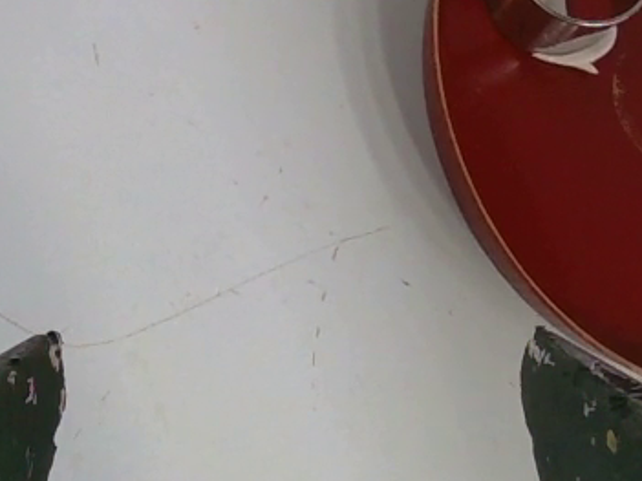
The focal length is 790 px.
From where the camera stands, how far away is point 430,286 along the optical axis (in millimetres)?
349

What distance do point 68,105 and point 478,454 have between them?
0.225m

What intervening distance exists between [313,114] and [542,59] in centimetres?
12.5

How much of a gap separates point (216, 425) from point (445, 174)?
0.491 feet

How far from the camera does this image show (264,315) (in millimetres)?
319

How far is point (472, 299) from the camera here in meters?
0.355

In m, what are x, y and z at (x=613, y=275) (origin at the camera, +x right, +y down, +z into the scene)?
(0.140, 0.017, 0.381)

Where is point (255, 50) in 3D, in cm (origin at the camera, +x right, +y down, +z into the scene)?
(-2.9, -8.2, 34.1)

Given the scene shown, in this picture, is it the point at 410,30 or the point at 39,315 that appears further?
the point at 410,30

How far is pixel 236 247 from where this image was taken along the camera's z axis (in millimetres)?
321

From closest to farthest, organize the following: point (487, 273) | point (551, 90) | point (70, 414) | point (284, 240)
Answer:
point (70, 414), point (284, 240), point (487, 273), point (551, 90)

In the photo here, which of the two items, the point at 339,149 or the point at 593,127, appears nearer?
the point at 339,149

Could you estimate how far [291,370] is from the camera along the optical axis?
1.046ft

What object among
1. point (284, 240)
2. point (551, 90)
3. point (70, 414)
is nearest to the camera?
point (70, 414)

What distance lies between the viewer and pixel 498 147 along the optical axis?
1.221 ft

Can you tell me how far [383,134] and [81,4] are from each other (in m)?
0.139

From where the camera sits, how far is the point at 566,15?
387mm

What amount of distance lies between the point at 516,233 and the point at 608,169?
6.6 cm

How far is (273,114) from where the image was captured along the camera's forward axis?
33.8 centimetres

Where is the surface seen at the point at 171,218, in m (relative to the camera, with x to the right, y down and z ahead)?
(-0.060, -0.009, 0.313)

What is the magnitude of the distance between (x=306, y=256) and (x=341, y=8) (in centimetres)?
11.8

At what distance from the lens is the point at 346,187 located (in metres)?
0.344

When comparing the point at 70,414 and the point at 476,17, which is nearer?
the point at 70,414
